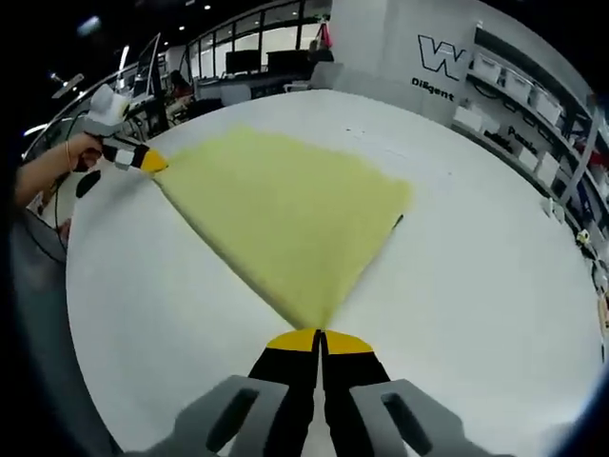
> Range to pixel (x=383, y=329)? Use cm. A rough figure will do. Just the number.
13
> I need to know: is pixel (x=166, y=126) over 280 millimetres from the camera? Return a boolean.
true
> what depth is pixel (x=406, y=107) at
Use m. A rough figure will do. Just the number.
0.78
